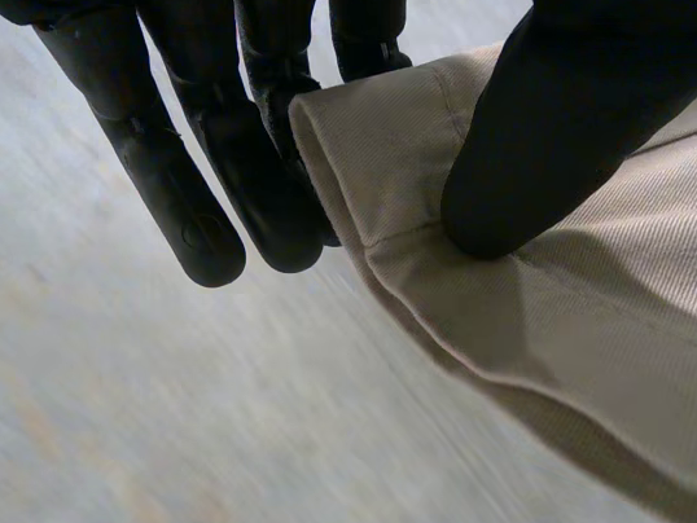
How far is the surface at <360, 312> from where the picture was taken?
59.7 centimetres
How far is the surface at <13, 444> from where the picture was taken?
50.9 centimetres
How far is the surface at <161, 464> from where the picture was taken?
51.4 centimetres
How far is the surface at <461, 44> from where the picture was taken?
76.8 centimetres
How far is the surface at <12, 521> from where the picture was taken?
48.3 centimetres
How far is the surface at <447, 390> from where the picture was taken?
57.2 centimetres
